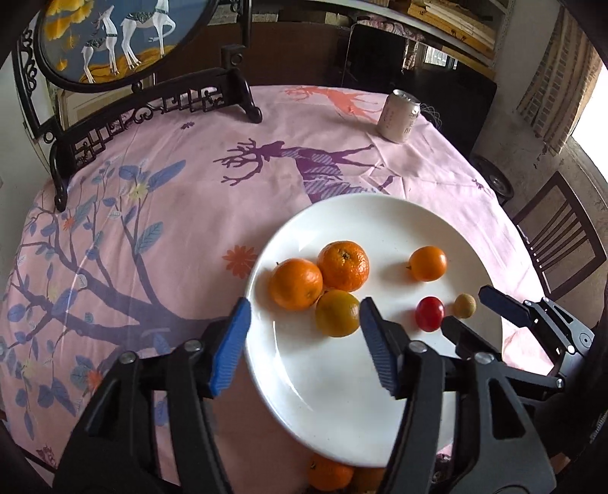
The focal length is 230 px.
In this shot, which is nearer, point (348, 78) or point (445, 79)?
point (348, 78)

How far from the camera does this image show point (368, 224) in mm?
237

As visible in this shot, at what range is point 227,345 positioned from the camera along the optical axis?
82 millimetres

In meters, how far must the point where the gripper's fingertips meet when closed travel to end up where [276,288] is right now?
0.04

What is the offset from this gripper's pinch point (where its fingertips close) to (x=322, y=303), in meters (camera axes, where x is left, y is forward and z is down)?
(-0.013, 0.036, 0.011)

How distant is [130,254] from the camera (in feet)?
0.65

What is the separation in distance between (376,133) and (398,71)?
2.26 m

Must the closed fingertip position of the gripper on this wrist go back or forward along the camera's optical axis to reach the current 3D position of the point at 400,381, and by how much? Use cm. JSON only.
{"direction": "back", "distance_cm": 6.8}

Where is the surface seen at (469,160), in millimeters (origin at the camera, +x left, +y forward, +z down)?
(-927, 1008, -450)

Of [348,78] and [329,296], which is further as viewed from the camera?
[348,78]

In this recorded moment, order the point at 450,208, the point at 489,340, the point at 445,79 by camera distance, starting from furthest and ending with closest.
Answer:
1. the point at 445,79
2. the point at 450,208
3. the point at 489,340

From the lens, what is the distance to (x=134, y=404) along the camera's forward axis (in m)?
0.04

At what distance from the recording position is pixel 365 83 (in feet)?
7.42

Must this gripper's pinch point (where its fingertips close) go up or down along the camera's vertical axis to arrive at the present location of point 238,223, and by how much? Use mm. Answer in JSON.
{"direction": "up", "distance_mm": 53}

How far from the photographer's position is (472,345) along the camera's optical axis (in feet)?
0.35

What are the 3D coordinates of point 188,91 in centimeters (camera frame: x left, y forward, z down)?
(19.6, 30.2, -25.5)

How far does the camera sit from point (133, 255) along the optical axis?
198 millimetres

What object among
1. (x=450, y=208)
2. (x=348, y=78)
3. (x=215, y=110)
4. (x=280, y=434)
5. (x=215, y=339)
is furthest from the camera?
(x=348, y=78)

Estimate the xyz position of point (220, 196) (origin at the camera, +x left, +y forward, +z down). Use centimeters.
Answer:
(9.2, 24.6, -5.0)

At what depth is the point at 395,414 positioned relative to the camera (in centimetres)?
14.5

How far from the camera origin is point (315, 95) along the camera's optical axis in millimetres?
456

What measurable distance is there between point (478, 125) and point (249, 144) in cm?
148.1

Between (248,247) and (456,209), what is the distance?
0.980 ft

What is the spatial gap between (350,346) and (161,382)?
152mm

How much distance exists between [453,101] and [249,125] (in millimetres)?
1527

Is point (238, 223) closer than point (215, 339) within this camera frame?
No

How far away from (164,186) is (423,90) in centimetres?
223.3
